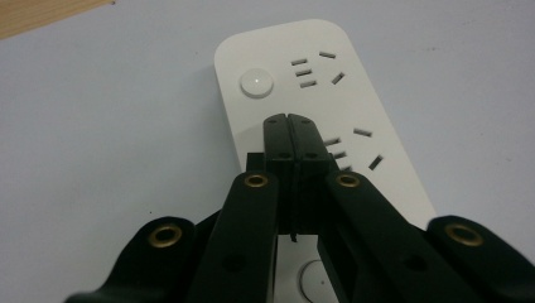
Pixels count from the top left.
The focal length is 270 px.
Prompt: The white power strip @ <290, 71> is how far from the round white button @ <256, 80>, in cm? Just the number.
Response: 1.7

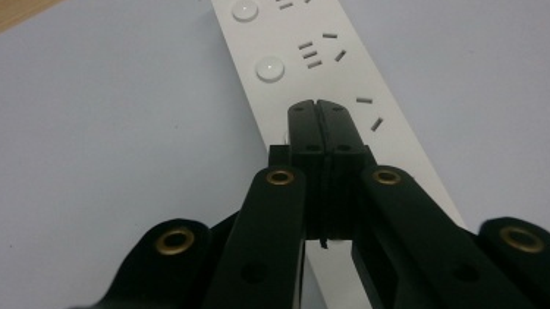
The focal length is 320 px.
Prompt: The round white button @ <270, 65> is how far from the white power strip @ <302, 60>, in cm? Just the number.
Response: 1.7

